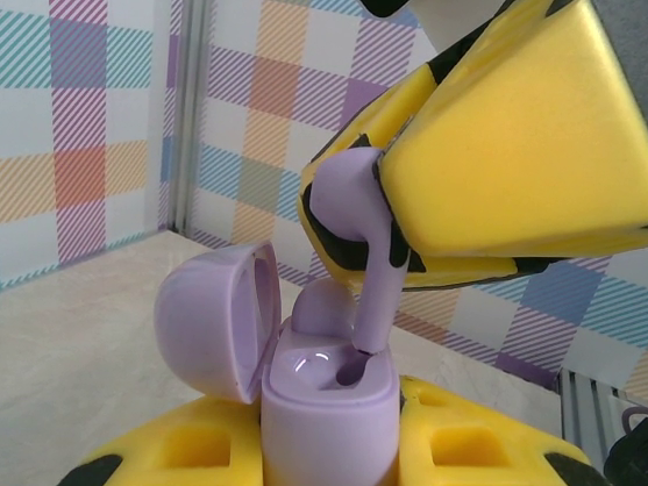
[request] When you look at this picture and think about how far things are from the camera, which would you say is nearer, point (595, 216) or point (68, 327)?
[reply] point (595, 216)
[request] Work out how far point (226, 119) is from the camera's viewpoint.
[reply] 83.0 centimetres
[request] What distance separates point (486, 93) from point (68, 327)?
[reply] 61.8 centimetres
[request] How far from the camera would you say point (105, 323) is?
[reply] 58.2 centimetres
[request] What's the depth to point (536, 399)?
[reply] 61.4 centimetres
